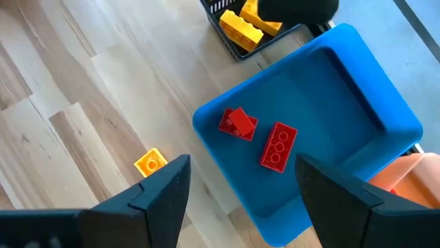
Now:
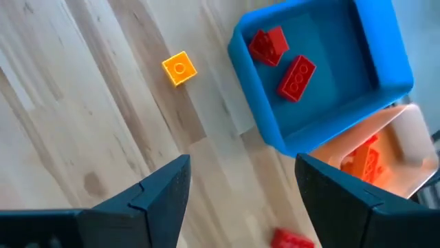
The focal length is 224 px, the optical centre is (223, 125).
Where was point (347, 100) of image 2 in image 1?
[349, 153]
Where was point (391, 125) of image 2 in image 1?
[414, 172]
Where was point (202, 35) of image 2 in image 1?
[174, 123]
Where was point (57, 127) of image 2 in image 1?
hidden
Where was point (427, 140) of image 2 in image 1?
out of view
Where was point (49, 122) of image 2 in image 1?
hidden
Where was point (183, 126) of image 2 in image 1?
hidden
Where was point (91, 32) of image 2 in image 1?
[74, 145]
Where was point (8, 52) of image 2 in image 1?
[12, 179]
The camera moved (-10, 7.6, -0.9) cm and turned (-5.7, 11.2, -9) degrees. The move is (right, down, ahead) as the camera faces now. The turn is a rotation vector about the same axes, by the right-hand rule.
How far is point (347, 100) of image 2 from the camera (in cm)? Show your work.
Match in image 1: (349, 153)
Lens distortion: small
With the camera's turn undone = (349, 153) rotated by (5.7, -11.2, 9) degrees = (292, 144)
Parallax in x = 292 - 347 = -55 px
Pixels from centre = 292 - 223 = 69 px
Depth = (focal length * move right - pixels from centre * move ahead) / parallax = (224 * (-10) - 69 * (-0.9)) / (-55) = (-2240 - (-62.1)) / (-55) = -2177.9 / (-55) = 39.6 cm
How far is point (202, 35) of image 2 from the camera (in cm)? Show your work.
Match in image 1: (174, 123)
Lens distortion: small
With the camera's turn undone = (174, 123) rotated by (5.7, -11.2, 9) degrees = (128, 88)
Parallax in x = 128 - 202 = -74 px
Pixels from centre = 128 - 223 = -95 px
Depth = (focal length * move right - pixels from centre * move ahead) / parallax = (224 * (-10) - (-95) * (-0.9)) / (-74) = (-2240 - 85.5) / (-74) = -2325.5 / (-74) = 31.4 cm
